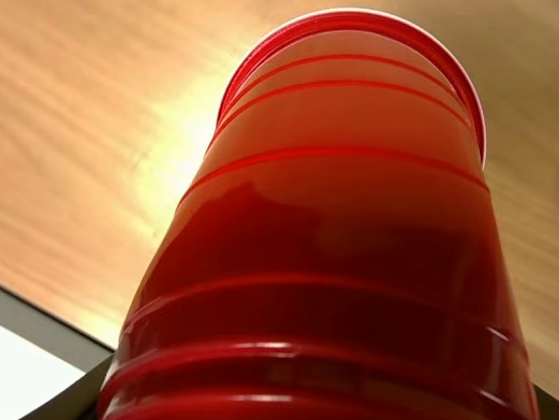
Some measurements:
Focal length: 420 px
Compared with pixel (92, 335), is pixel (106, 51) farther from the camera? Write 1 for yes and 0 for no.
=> 0
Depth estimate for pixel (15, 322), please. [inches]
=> 12.9
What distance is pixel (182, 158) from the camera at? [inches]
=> 10.6
